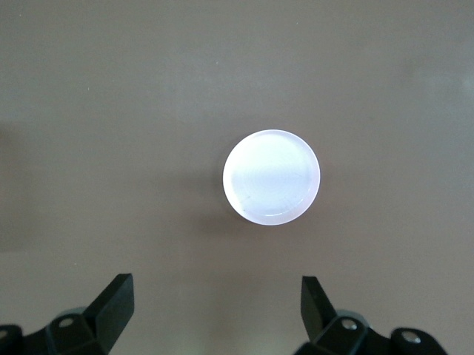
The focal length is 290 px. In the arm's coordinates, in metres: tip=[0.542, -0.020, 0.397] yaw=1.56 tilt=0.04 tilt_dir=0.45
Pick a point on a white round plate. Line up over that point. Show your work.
White round plate: pixel (270, 177)
Spot straight below the gripper: (227, 179)
Error right in the image ≈ 0.084 m
Error up in the image ≈ -0.001 m
Image right, in the arm's axes = (cos(yaw), sin(yaw)) = (cos(1.56), sin(1.56)) = (0.011, 1.000)
Image up, in the arm's axes = (-sin(yaw), cos(yaw)) = (-1.000, 0.011)
Move = error right * image right + error up * image up = 0.084 * (0.011, 1.000) + (-0.001) * (-1.000, 0.011) = (0.002, 0.084) m
Goal = tip + move = (0.542, -0.020) + (0.002, 0.084) = (0.544, 0.064) m
Distance to move = sqrt(0.002^2 + 0.084^2) = 0.084 m
Already lined up (within 0.02 m)? 0.084 >= 0.02, so no
